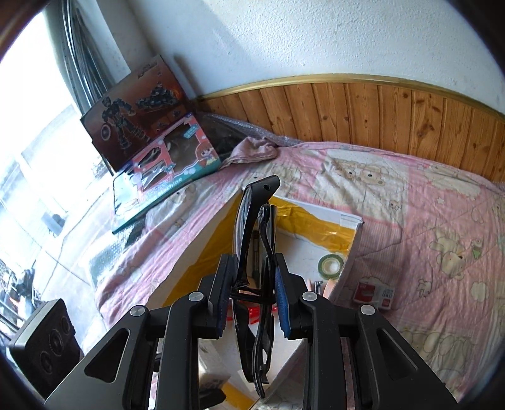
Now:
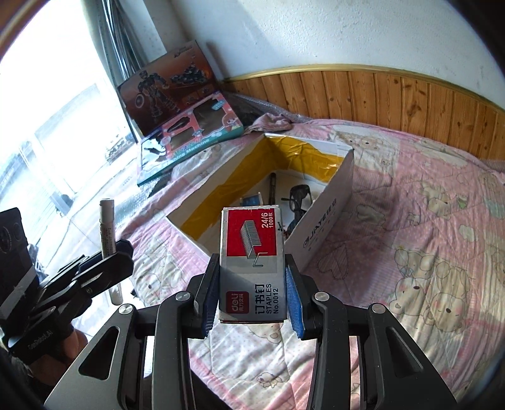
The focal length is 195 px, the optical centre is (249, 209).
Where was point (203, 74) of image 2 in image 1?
[172, 95]
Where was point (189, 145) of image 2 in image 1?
[161, 186]
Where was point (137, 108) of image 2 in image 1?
[104, 140]
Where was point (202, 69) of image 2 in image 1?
[170, 88]
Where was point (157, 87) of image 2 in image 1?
[123, 115]
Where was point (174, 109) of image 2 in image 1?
[144, 139]
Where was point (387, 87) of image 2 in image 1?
[394, 102]
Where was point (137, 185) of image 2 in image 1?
[112, 233]
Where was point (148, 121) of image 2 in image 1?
[118, 154]
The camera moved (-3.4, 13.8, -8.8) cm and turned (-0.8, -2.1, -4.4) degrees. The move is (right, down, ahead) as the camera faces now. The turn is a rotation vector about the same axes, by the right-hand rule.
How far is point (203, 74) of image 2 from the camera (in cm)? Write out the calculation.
In image 1: (172, 95)
Lens distortion: too large to triangulate
Depth ~ 73.6 cm
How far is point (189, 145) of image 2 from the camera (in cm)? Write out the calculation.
In image 1: (161, 186)
Lens distortion: too large to triangulate
Depth ~ 70.6 cm
